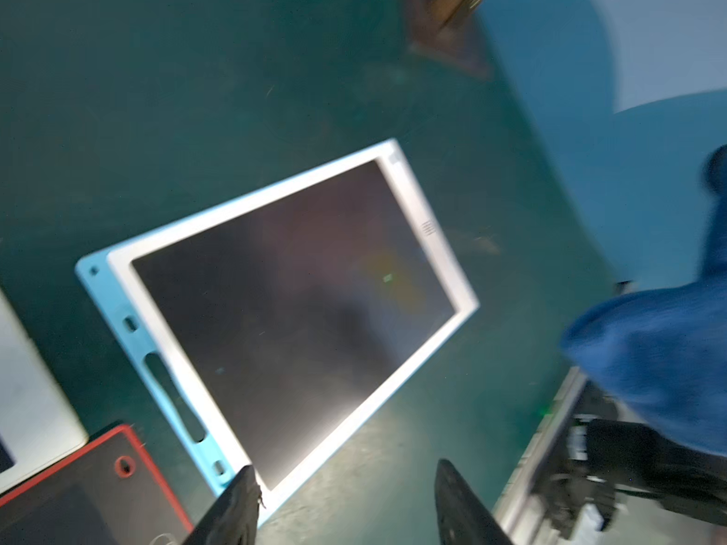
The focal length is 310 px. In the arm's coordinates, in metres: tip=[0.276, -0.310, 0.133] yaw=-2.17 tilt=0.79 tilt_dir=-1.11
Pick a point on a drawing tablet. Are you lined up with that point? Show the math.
Drawing tablet: pixel (100, 499)
Going straight down, the gripper lands at: (261, 407)
Error right in the picture ≈ -0.083 m
Error up in the picture ≈ -0.038 m
Picture right, in the arm's axes = (cos(yaw), sin(yaw)) = (cos(-2.17), sin(-2.17)) = (-0.564, -0.826)
Picture up, in the arm's axes = (-sin(yaw), cos(yaw)) = (0.826, -0.564)
Move = error right × picture right + error up × picture up = -0.083 × (-0.564, -0.826) + (-0.038) × (0.826, -0.564) = (0.015, 0.090) m
Target = tip + move = (0.276, -0.310) + (0.015, 0.090) = (0.291, -0.220) m
Length of the move = √(0.015² + 0.090²) = 0.091 m
Lined up (within 0.02 m)? 0.091 ≥ 0.02, so no
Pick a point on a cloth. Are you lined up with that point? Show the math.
Cloth: pixel (691, 350)
Going straight down, the gripper lands at: (261, 407)
Error right in the picture ≈ 0.170 m
Error up in the picture ≈ 0.033 m
Picture right, in the arm's axes = (cos(yaw), sin(yaw)) = (cos(-2.17), sin(-2.17)) = (-0.564, -0.826)
Picture up, in the arm's axes = (-sin(yaw), cos(yaw)) = (0.826, -0.564)
Move = error right × picture right + error up × picture up = 0.170 × (-0.564, -0.826) + 0.033 × (0.826, -0.564) = (-0.069, -0.159) m
Target = tip + move = (0.276, -0.310) + (-0.069, -0.159) = (0.207, -0.469) m
Length of the move = √((-0.069)² + (-0.159)²) = 0.173 m
Lined up (within 0.02 m)? 0.173 ≥ 0.02, so no
